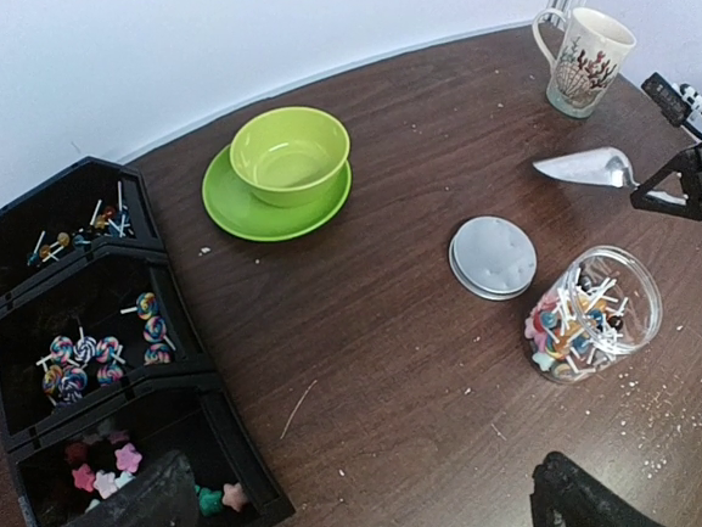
The range from the camera to pixel (180, 220) is 0.398 m.
The camera is separated from pixel (674, 28) by 0.481 m.
The depth of pixel (529, 488) is 0.276 m.
